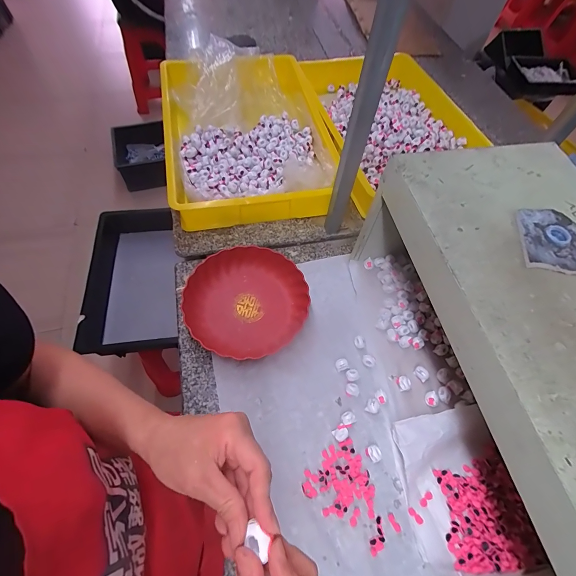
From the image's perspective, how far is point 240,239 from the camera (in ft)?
2.408

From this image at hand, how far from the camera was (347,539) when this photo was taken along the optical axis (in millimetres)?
461

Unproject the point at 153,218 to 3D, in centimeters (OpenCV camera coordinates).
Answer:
(-43.7, -22.5, 99.3)

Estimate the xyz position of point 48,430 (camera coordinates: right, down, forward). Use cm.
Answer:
(-16.6, 9.9, 21.1)

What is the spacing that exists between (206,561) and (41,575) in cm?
27.2

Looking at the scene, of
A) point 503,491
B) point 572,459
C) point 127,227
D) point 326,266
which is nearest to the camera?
point 572,459

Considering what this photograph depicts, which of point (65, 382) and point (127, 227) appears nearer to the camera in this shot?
point (65, 382)

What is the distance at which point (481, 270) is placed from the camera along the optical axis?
14.55 inches

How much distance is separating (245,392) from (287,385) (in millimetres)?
78

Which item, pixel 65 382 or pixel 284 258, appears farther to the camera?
pixel 284 258

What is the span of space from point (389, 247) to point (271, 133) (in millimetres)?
490

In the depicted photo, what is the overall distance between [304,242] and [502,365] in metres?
0.504

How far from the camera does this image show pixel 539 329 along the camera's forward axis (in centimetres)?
33.1

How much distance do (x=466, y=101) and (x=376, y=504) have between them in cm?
130.7

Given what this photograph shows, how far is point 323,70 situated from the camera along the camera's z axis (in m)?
1.018

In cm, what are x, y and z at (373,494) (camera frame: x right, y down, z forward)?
(13.9, 33.2, 49.2)

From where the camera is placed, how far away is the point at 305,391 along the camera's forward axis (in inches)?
22.28

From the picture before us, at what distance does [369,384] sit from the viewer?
0.573 metres

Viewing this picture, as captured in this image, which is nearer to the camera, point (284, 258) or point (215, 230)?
point (284, 258)

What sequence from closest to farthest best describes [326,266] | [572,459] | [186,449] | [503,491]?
1. [186,449]
2. [572,459]
3. [503,491]
4. [326,266]

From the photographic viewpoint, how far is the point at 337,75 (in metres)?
1.031

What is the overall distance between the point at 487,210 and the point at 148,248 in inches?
37.96

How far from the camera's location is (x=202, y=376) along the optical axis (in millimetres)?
572
